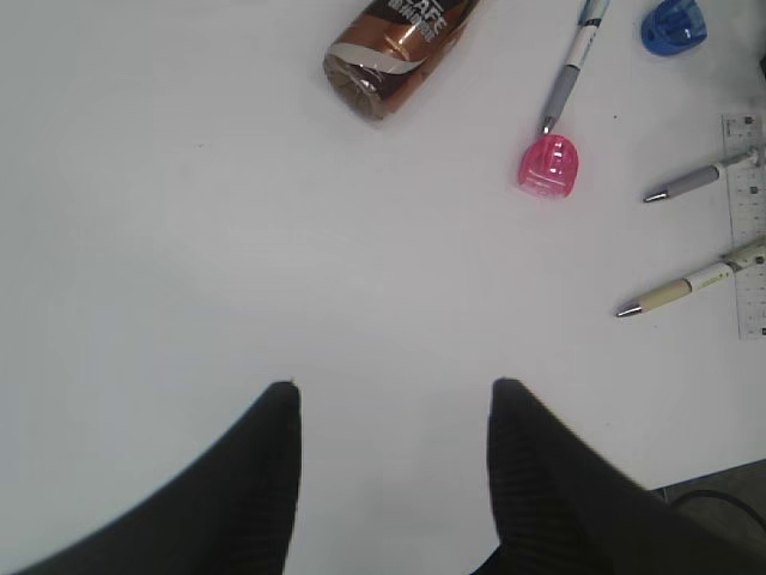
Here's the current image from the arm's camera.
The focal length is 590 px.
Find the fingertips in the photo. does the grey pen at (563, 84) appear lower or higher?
The grey pen at (563, 84) is higher in the photo.
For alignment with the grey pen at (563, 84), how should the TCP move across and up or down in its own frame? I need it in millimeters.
You'd move 121 mm right and 44 mm up.
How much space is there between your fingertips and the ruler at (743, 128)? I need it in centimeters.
42.6 cm in a straight line.
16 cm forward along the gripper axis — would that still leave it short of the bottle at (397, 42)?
Yep
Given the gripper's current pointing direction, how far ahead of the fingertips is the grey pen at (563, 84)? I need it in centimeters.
About 33.3 cm.
